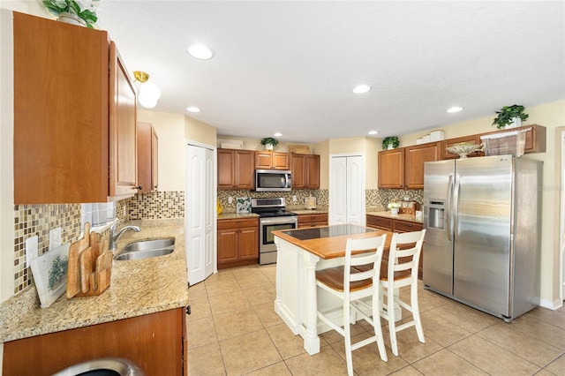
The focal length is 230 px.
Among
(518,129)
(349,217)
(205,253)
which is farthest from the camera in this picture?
(349,217)

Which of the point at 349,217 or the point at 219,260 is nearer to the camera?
the point at 219,260

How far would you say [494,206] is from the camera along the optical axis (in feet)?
8.07

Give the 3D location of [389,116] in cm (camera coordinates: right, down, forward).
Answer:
(151, -100, 318)

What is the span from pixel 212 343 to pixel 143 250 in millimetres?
1122

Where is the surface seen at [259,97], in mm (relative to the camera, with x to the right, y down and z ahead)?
(-250, -1006, 2504)

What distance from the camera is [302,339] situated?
2.10 meters

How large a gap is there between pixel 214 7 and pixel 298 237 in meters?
1.93

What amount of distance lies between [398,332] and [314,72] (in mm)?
2573

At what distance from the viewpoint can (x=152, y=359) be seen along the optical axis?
106 centimetres

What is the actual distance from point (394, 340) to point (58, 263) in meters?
2.37

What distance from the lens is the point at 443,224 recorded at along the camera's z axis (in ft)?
9.55

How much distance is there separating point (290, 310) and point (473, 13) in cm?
265

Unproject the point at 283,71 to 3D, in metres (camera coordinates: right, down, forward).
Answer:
(0.01, -0.99, 1.92)

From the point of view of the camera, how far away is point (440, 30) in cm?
139

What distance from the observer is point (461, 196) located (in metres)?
2.72

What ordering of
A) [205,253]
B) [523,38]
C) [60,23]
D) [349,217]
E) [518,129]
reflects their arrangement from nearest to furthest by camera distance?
[60,23] → [523,38] → [518,129] → [205,253] → [349,217]

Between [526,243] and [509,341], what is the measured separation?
3.62ft

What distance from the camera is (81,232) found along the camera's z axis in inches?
59.0

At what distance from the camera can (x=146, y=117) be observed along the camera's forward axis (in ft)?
9.72

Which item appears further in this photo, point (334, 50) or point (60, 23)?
point (334, 50)

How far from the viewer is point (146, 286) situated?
1.26m

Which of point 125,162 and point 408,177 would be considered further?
point 408,177
